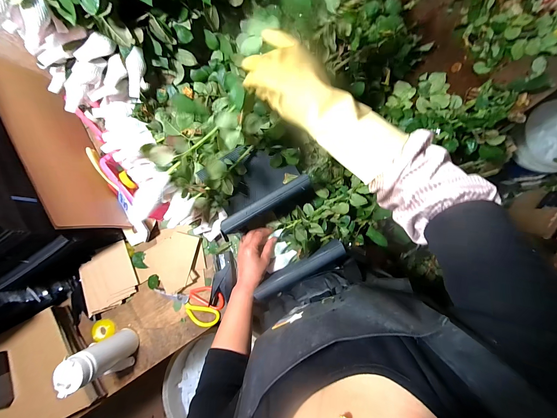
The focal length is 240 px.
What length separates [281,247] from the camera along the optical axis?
60.3 cm

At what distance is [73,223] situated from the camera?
56.6cm

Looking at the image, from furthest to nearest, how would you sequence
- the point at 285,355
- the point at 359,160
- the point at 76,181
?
the point at 76,181 > the point at 359,160 > the point at 285,355

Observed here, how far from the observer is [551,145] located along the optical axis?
105.9 centimetres

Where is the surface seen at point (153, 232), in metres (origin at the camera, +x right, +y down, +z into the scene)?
(-0.377, 0.070, 0.733)

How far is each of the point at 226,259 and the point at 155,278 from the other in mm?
232

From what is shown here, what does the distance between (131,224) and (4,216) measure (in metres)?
0.29

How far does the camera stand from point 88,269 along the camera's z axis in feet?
2.32

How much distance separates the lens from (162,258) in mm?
710

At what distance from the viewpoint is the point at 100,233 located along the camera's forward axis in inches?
26.42

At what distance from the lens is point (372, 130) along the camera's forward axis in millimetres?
340

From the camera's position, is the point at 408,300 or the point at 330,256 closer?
the point at 408,300

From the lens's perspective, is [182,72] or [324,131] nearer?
[324,131]

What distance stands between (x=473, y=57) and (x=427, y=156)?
1.912 feet

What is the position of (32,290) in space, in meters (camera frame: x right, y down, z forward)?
(-0.654, 0.218, 0.647)

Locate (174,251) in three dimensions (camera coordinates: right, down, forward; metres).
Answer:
(-0.296, 0.120, 0.695)

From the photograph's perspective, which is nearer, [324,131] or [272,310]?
[324,131]

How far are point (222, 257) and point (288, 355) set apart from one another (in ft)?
1.48

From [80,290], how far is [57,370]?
26.4 cm

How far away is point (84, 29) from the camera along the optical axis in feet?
1.36

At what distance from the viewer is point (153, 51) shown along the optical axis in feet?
1.51

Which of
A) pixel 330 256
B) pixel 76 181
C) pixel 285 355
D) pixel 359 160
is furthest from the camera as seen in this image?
pixel 76 181

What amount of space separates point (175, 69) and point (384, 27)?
455 mm
